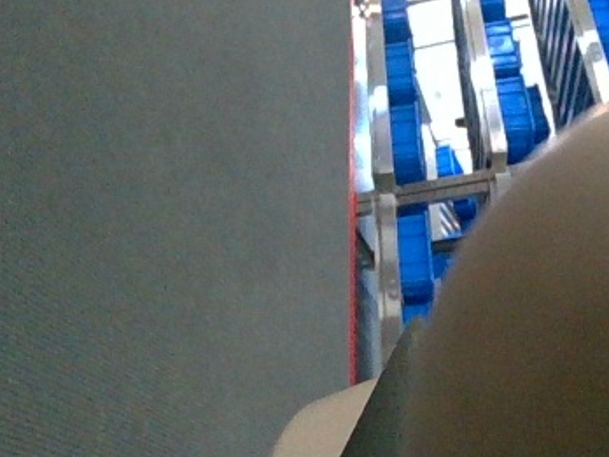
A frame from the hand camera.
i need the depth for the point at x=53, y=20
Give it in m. 0.319m.
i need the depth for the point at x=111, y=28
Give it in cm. 36.6cm.
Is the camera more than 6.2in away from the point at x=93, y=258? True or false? True.
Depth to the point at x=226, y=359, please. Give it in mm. 446mm.
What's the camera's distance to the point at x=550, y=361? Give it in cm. 6.4cm.
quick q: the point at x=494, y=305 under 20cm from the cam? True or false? True.
